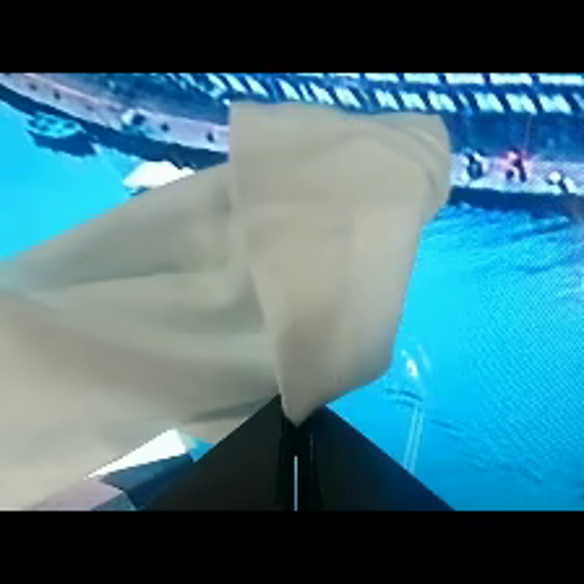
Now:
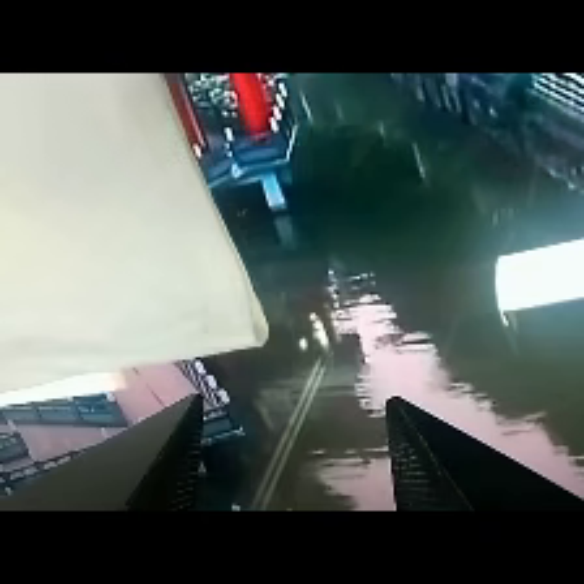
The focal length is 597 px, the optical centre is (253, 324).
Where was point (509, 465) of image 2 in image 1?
on the gripper
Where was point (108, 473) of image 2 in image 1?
on the gripper
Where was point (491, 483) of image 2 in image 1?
on the gripper
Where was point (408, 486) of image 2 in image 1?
on the gripper
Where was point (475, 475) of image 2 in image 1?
on the gripper
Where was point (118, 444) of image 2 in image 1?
on the gripper
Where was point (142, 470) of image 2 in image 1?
on the gripper
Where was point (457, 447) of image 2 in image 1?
on the gripper
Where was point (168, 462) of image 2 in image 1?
on the gripper
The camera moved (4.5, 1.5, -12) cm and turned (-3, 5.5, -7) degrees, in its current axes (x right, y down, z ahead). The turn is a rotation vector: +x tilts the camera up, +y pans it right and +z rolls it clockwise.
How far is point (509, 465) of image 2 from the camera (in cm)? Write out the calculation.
In image 1: it moves with the camera, so can't triangulate
Depth by eye ≈ 11.7 cm
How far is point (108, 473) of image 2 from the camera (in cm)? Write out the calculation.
In image 1: it moves with the camera, so can't triangulate
Depth by eye ≈ 11.1 cm
